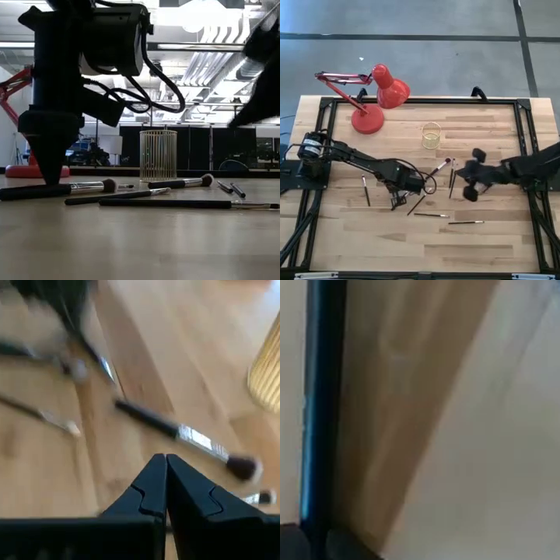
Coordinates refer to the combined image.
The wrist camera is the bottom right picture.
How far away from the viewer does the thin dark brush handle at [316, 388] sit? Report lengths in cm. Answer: around 7.3 cm
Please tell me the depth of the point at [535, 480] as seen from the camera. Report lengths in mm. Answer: around 76 mm
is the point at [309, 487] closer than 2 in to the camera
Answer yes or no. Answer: no
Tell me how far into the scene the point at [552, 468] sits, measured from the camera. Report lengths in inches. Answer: around 3.0 in
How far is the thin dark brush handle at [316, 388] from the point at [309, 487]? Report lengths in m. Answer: around 0.015 m
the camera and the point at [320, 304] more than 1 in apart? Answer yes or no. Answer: yes
